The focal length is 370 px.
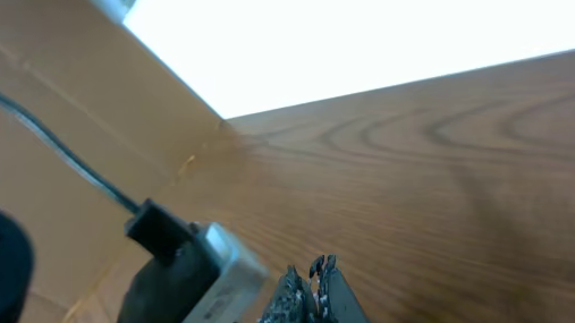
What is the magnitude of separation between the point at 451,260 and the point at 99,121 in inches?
33.09

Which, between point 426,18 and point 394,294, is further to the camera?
point 426,18

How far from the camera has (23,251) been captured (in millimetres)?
122

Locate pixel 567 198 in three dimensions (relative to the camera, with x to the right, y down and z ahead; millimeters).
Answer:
(225, 30, 284)

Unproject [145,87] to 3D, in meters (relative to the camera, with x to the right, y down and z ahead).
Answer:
(-0.357, -0.186, 0.946)

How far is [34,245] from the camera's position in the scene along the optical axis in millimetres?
815

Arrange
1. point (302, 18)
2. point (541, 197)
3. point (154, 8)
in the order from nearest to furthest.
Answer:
point (541, 197), point (302, 18), point (154, 8)

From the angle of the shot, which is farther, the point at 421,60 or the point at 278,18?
the point at 278,18

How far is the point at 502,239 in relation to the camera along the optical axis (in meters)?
0.30

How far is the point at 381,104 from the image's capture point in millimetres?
561

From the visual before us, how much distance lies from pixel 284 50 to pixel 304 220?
0.33 metres

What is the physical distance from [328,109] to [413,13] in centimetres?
24.6

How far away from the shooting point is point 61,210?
2.769ft

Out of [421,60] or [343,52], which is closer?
[421,60]

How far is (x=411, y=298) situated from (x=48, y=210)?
81.9 cm

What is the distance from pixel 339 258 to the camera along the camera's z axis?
0.41m

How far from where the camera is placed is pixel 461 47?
0.46 m

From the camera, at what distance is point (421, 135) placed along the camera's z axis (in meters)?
0.45

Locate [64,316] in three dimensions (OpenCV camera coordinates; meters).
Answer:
(-0.511, 0.356, 0.847)

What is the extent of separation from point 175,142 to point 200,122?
0.288 feet

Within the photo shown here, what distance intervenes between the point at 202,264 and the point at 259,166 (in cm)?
54.4

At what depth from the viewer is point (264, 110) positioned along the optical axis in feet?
2.90

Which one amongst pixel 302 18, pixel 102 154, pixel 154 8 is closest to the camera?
pixel 302 18
